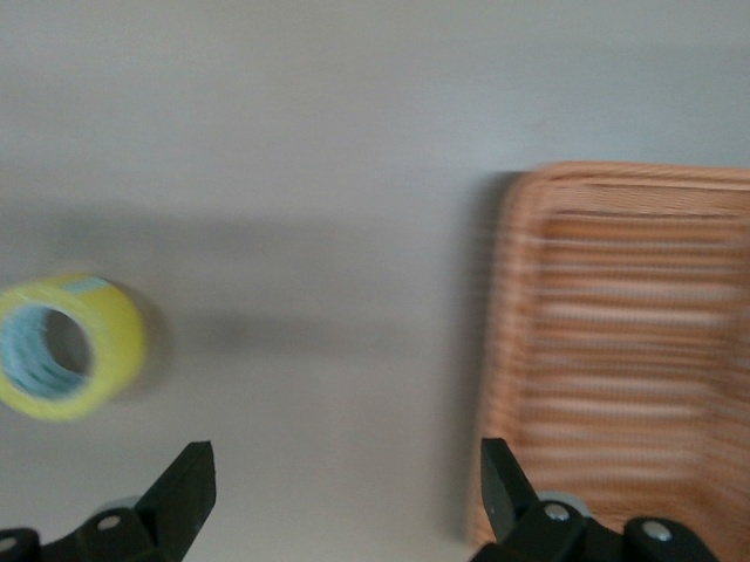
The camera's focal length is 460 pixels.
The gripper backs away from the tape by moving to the right.
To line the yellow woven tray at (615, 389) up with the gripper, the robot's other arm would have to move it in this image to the left.
